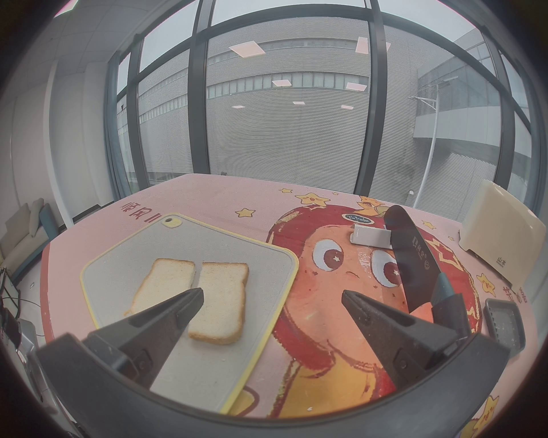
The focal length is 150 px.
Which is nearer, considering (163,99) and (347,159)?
(347,159)

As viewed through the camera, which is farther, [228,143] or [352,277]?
[228,143]

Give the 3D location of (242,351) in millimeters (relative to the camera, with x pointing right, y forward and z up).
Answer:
(-22, 85, -96)

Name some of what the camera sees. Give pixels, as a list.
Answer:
- toaster (503, 234)
- dark shallow tray (505, 325)
- black-bladed knife (412, 257)

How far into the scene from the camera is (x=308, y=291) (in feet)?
0.450

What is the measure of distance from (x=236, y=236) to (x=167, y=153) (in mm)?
2060

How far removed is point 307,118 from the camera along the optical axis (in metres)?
0.969

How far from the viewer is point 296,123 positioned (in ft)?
3.329

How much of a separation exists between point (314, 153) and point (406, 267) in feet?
3.665

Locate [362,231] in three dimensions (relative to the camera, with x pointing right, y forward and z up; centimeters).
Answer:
(13.1, 19.6, -1.8)

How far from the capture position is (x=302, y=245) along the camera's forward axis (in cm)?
19.8

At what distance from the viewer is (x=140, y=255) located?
6.18 inches

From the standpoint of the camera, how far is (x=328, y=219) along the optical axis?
267mm

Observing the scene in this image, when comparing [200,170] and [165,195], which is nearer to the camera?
[165,195]

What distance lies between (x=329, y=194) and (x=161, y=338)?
1.390ft

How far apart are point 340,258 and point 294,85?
49.77 inches

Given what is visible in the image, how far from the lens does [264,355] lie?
8.5 centimetres

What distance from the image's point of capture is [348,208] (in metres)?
0.316
